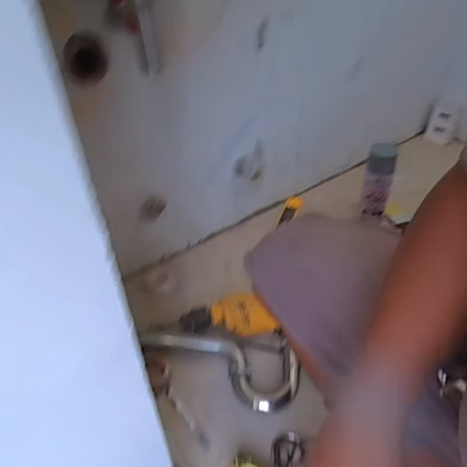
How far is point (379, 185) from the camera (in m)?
1.046
